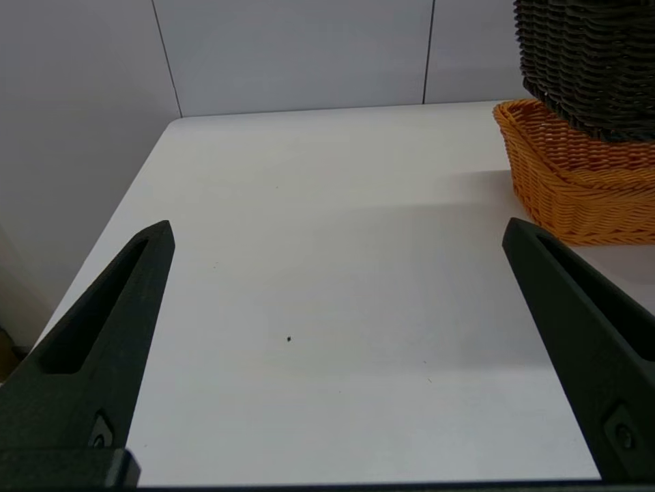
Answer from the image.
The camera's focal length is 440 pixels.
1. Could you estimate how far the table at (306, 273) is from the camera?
0.422 m.
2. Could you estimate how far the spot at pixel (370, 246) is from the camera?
0.451 m.
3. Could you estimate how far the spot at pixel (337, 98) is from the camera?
0.694 m.
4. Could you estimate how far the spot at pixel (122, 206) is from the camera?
0.515 m.
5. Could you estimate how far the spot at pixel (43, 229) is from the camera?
0.809 m.
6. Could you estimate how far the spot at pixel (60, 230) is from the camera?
0.811 m.
